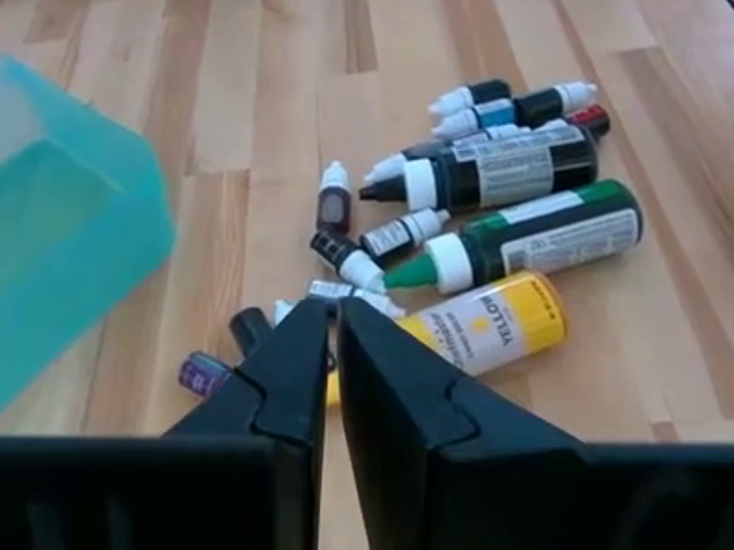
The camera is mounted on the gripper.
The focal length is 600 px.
As the camera sees it, are both 'the gripper isn't right of the yellow bottle at (499,322)' and 'the yellow bottle at (499,322) isn't left of the gripper' true? Answer: Yes.
Turn the image upside down: which of the green bottle at (567,229) or the yellow bottle at (499,322) would now appear higher? Answer: The yellow bottle.
Does moving the yellow bottle at (499,322) to the image centre require increasing its x-coordinate? Answer: No.
